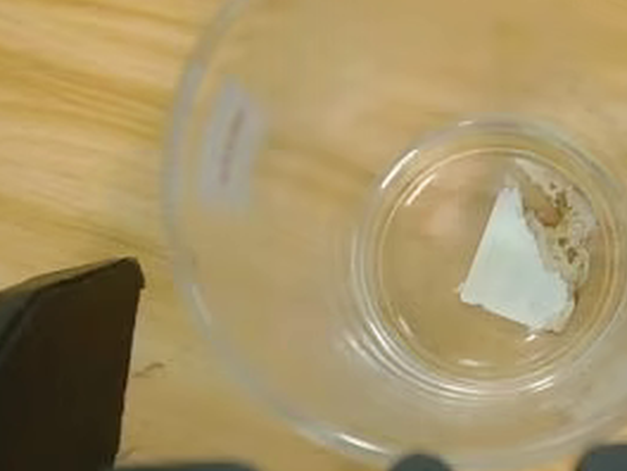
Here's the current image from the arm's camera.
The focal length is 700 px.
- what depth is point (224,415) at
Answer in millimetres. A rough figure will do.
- 176mm
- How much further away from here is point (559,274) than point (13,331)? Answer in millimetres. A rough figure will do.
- 65mm
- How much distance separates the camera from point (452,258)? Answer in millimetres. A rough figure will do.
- 164mm
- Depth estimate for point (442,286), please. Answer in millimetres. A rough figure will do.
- 164mm
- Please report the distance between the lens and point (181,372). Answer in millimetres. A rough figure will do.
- 182mm
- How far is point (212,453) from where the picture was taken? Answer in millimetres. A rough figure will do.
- 176mm
